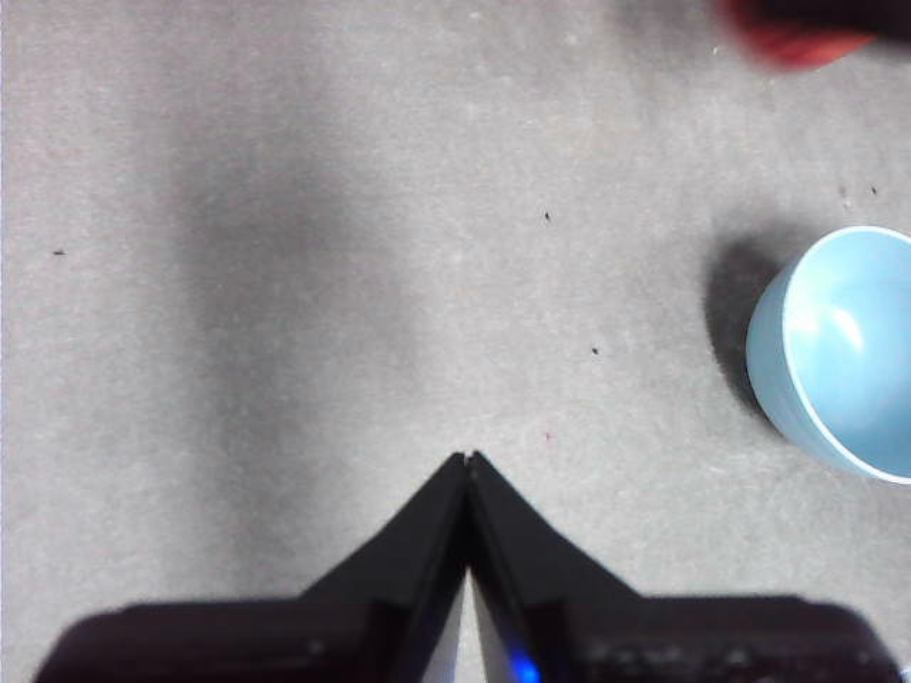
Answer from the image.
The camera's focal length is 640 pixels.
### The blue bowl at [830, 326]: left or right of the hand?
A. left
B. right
B.

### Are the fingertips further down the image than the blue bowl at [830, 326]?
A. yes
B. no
A.

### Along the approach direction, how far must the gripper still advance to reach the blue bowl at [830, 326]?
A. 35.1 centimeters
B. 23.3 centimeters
B.

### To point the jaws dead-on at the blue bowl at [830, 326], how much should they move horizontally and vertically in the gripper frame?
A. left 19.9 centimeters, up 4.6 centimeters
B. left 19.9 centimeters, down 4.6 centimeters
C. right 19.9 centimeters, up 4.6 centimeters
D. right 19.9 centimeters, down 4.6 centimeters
D.

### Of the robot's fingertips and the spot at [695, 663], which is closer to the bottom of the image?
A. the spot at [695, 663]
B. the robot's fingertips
A.

